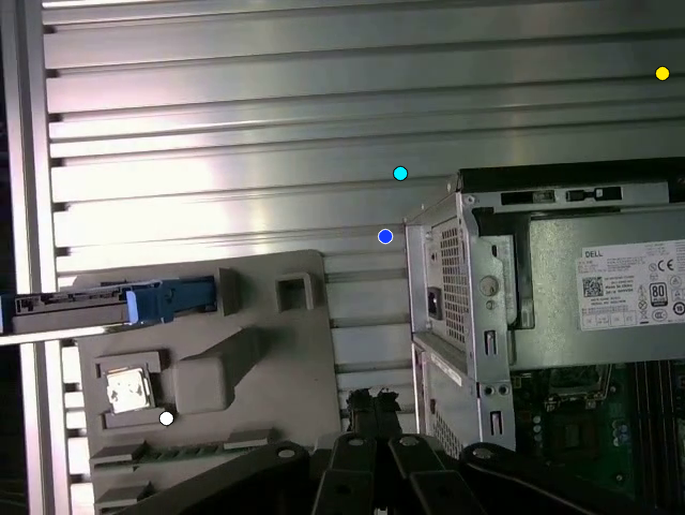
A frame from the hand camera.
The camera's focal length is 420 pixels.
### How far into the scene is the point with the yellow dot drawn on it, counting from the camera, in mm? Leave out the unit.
379

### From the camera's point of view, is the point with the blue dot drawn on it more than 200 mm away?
yep

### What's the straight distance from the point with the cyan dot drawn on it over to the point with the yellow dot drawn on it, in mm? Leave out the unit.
255

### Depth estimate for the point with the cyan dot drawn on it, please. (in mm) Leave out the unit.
375

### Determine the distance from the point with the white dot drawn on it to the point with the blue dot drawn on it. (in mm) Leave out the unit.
241

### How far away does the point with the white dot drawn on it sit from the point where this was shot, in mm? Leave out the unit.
351

